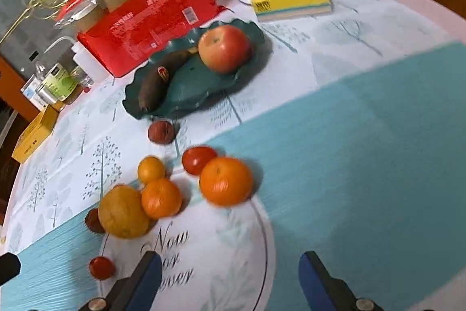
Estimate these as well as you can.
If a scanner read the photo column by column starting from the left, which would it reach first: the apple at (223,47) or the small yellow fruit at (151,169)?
the small yellow fruit
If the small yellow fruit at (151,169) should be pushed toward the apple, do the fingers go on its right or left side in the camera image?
left
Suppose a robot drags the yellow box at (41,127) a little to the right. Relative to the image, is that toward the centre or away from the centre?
toward the centre
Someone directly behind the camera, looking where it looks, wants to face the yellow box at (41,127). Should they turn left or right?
left
